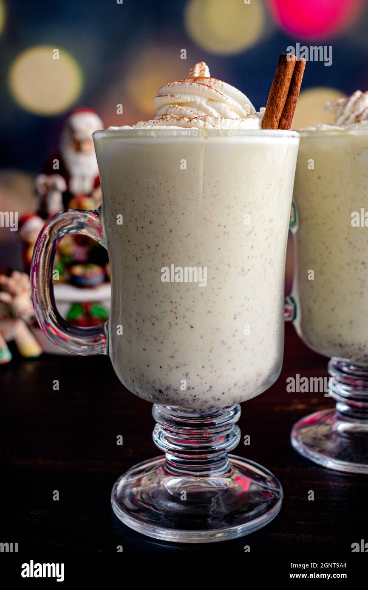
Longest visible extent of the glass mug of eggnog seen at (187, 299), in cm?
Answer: Approximately 16.5 cm.
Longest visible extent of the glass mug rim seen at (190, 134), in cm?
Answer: Approximately 6.9 cm.
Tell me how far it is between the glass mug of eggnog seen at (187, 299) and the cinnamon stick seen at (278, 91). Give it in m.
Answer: Approximately 0.085 m.
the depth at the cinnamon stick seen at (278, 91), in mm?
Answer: Approximately 391 mm.
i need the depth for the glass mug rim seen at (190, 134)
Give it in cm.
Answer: Approximately 35.7 cm.
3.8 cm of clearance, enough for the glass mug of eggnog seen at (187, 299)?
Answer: No.
